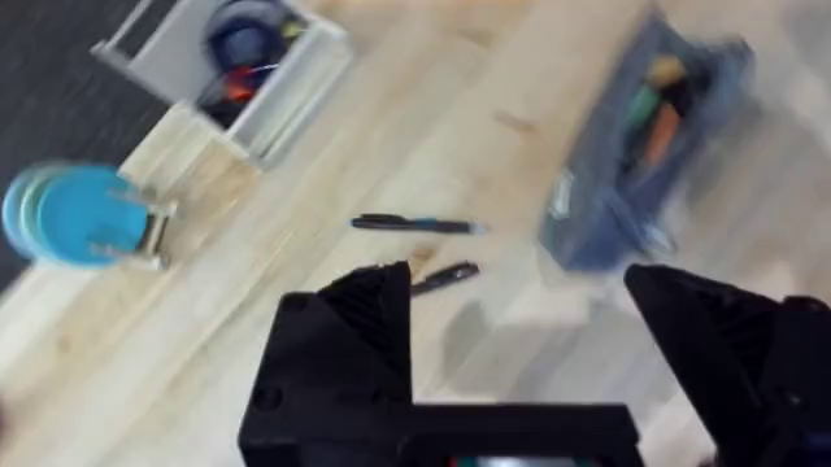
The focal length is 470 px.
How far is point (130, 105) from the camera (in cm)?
186.7
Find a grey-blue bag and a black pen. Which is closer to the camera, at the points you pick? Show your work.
Grey-blue bag: pixel (607, 199), depth ≈ 36.5 cm
Black pen: pixel (370, 221), depth ≈ 50.3 cm
Compare the depths: 36.5 < 50.3
Answer: grey-blue bag
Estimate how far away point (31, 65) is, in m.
2.06
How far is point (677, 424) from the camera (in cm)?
39.8
